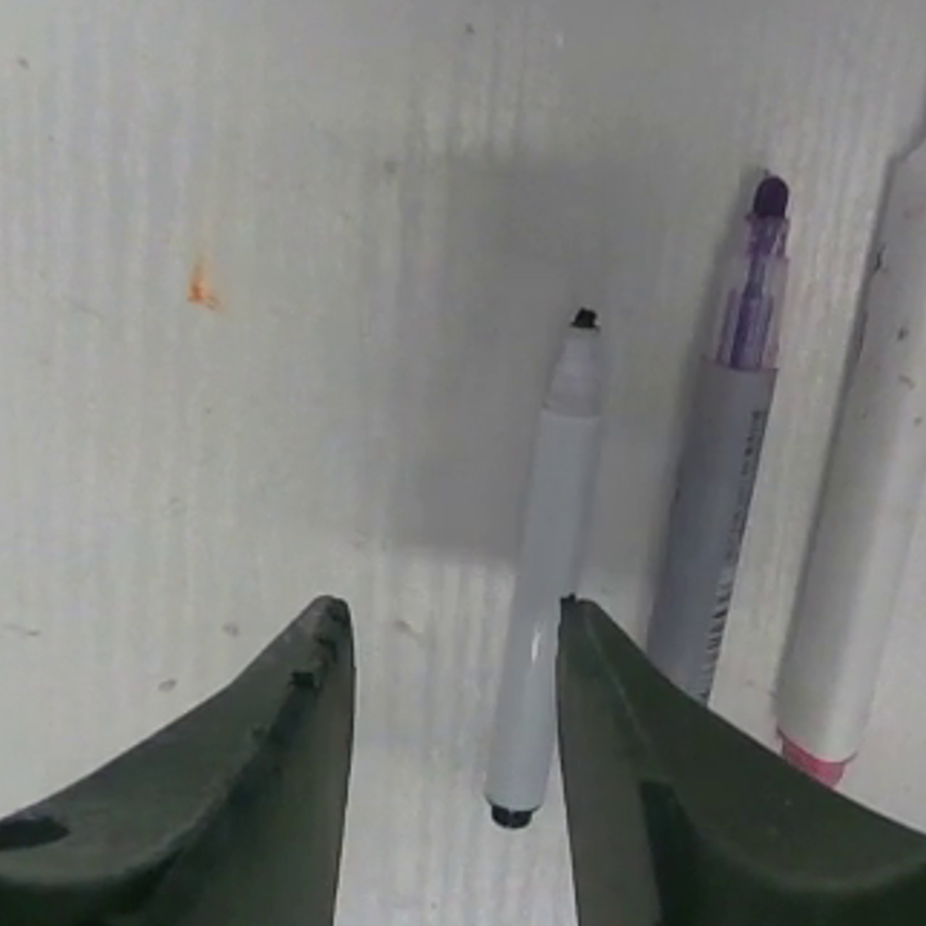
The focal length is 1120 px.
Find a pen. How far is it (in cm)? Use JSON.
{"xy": [734, 395], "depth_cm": 15.6}
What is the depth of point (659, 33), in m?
0.150
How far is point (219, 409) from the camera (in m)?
0.176
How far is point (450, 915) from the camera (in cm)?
20.1
